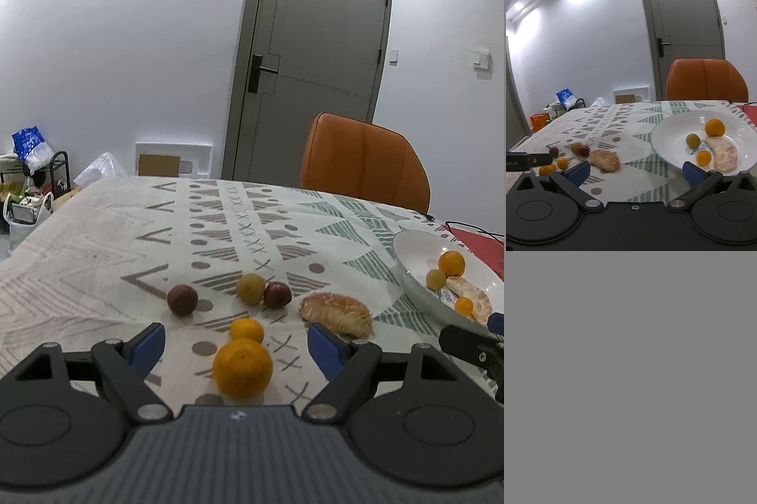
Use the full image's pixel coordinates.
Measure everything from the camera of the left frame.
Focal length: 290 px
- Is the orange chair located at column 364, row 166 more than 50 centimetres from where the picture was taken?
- Yep
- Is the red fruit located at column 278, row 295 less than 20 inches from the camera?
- Yep
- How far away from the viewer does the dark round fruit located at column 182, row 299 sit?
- 22.3 centimetres
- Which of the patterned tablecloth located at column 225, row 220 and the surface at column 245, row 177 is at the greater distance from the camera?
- The surface at column 245, row 177
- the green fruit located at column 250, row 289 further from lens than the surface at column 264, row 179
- Nope
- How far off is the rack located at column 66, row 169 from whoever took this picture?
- 150.1 centimetres
